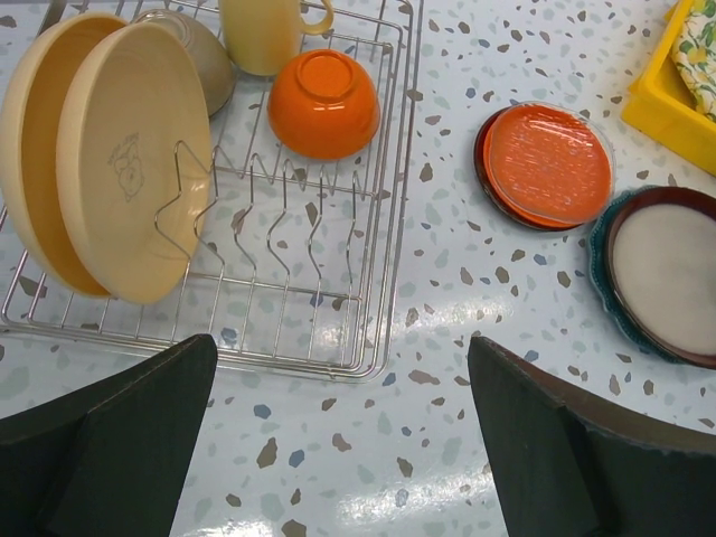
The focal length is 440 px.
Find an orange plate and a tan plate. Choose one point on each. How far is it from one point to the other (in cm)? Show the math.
Orange plate: at (550, 161), depth ≈ 48.9 cm
Tan plate: at (135, 97), depth ≈ 30.8 cm
Offset in the image plane ≈ 37.3 cm
Depth offset = 48.9 - 30.8 = 18.1 cm
Total distance = √(offset in the image plane² + depth offset²) = √(37.3² + 18.1²) = 41.5 cm
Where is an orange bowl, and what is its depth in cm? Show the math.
Position in the image: (324, 109)
Edges: (273, 87), (378, 122)
Size in pixels = √((378 - 273)² + (122 - 87)²) = 111 px
Actual size ≈ 10.7 cm
Distance from the camera = focal length · actual size / size in pixels = 440 · 10.7 / 111 = 42.4 cm
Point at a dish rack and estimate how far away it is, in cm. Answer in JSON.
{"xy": [289, 280], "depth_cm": 42.8}
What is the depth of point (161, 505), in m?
0.107
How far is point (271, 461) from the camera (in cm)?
38.1
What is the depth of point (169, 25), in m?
0.387
